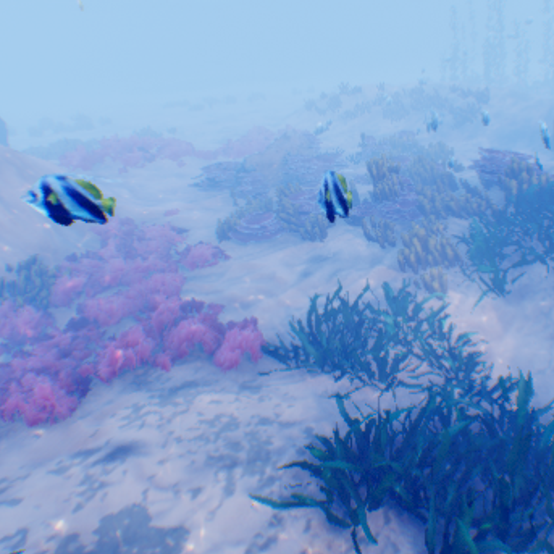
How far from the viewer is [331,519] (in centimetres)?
629

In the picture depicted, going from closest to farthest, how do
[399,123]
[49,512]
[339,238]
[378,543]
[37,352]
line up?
[378,543] < [49,512] < [37,352] < [339,238] < [399,123]

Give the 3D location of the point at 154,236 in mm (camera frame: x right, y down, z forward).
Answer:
(-3595, -1348, 16571)

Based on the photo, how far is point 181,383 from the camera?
928 centimetres

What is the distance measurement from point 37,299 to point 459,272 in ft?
32.8

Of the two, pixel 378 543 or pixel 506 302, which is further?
pixel 506 302

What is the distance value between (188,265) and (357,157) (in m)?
10.8

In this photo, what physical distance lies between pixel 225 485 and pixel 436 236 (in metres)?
8.43

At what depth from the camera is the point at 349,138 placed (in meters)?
27.9

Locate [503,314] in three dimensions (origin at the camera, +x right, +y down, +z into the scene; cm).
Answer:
(464, 75, 1013)

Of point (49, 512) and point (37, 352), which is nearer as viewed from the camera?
point (49, 512)

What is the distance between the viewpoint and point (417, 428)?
731cm

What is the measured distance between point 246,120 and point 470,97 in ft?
56.2

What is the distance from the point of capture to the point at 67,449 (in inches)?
316

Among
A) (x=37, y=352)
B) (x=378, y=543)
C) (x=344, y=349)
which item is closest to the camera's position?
(x=378, y=543)

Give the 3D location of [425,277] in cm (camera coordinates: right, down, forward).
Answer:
(329, -2, 1101)

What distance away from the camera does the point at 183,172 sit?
2336cm

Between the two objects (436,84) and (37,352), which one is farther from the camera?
(436,84)

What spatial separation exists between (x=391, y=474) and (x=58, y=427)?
16.5 ft

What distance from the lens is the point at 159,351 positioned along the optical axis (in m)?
10.7

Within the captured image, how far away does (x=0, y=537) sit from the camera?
6.77 m

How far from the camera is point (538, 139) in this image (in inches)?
848

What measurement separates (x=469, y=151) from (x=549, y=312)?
48.1 ft
